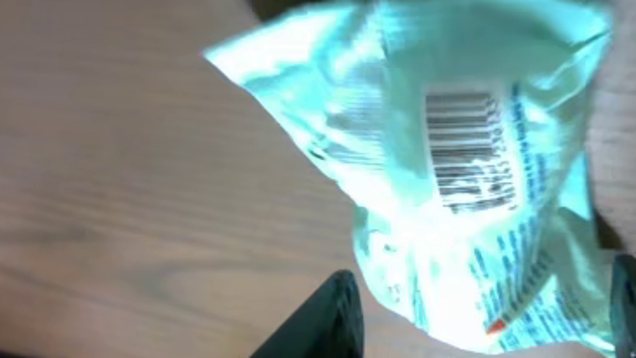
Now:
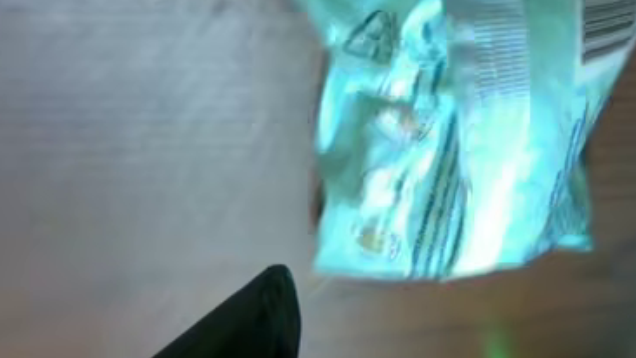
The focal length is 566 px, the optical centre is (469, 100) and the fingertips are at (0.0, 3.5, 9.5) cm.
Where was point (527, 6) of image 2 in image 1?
[390, 160]
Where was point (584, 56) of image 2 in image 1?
[450, 208]
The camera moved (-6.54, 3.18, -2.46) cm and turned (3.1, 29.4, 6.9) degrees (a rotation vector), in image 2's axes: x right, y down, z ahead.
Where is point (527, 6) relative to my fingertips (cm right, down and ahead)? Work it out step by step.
Match in image 1: (390, 160)
Lens distortion: small
Without the rotation = (390, 160) rotated by (-3.1, -29.4, -6.9) degrees = (49, 242)
Disparity in x = 49 - 527 = -478 px
Pixels from centre = 49 - 469 = -420 px
Depth = (focal length * move right - pixels from centre * move ahead) / disparity = (566 * (-6.54) - (-420) * (-2.46)) / (-478) = (-3701.64 - 1033.2) / (-478) = -4734.84 / (-478) = 9.9 cm
Right of the camera = (x - centre x) * depth / focal length = (527 - 469) * 9.9 / 566 = 1.0 cm
Down from the camera = (y - centre y) * depth / focal length = (6 - 100) * 9.9 / 566 = -1.6 cm
Offset = (right, down, depth) - fingertips = (1.0, -1.6, 9.9) - (0.0, 3.5, 9.5) = (1.0, -5.1, 0.4) cm
Is that point where the fingertips would close? no
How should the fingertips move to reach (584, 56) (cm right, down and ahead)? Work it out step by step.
Match in image 1: (450, 208)
Lens distortion: small
Without the rotation = (450, 208) rotated by (-3.1, -29.4, -6.9) degrees = (142, 283)
Disparity in x = 142 - 584 = -442 px
Pixels from centre = 142 - 469 = -327 px
Depth = (focal length * move right - pixels from centre * move ahead) / disparity = (566 * (-6.54) - (-327) * (-2.46)) / (-442) = (-3701.64 - 804.42) / (-442) = -4506.06 / (-442) = 10.2 cm
Right of the camera = (x - centre x) * depth / focal length = (584 - 469) * 10.2 / 566 = 2.1 cm
Down from the camera = (y - centre y) * depth / focal length = (56 - 100) * 10.2 / 566 = -0.8 cm
Offset = (right, down, depth) - fingertips = (2.1, -0.8, 10.2) - (0.0, 3.5, 9.5) = (2.1, -4.3, 0.7) cm
Is that point where the fingertips would close? no
